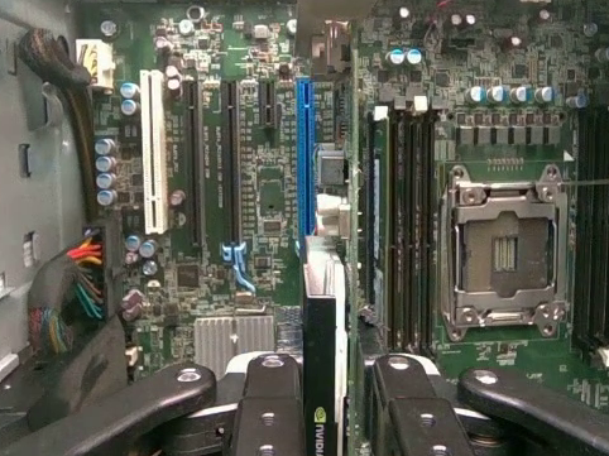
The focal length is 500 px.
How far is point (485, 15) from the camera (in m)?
0.277
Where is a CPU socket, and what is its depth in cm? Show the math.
Pixel: (504, 228)
Endpoints: (503, 183), (503, 325)
Span in pixels = 325 - 183 = 142 px
Real span ~ 8.3 cm
Depth = focal length * real span / span in pixels = 500 * 8.3 / 142 = 29.2 cm
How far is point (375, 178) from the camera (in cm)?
27.1
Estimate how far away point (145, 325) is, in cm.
27.9
